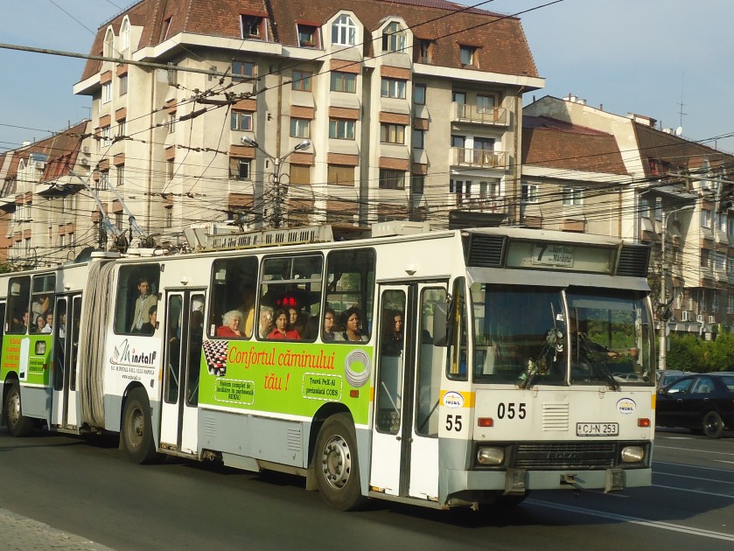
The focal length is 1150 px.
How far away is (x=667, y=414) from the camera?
29.3 m

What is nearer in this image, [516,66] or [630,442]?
[630,442]

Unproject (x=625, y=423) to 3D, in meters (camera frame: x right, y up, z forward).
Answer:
(2.53, -1.45, 11.30)

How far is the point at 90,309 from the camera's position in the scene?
1841 centimetres

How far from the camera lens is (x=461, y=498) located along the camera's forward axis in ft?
35.4

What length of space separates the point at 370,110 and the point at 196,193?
10904 mm

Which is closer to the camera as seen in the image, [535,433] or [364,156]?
[535,433]

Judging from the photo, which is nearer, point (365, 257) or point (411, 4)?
point (365, 257)

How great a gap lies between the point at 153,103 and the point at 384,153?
1229 centimetres

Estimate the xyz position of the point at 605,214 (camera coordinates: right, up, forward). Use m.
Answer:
(13.23, 3.37, 63.94)

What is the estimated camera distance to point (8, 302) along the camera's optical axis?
868 inches

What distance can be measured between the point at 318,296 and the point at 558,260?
299 cm

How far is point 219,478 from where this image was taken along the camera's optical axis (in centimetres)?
1522

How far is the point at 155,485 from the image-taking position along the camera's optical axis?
46.5 ft

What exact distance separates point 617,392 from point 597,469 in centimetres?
77

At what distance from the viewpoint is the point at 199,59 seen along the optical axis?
57334mm

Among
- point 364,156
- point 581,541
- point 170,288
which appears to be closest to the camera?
point 581,541

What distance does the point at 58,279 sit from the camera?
65.6ft

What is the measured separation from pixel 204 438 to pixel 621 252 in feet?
20.4

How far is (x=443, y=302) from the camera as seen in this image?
10905 millimetres

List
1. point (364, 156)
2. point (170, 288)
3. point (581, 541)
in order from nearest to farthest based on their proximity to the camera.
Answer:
point (581, 541)
point (170, 288)
point (364, 156)

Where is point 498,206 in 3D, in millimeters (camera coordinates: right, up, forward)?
(5471, 2866, 48041)

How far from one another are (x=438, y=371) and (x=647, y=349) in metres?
2.22
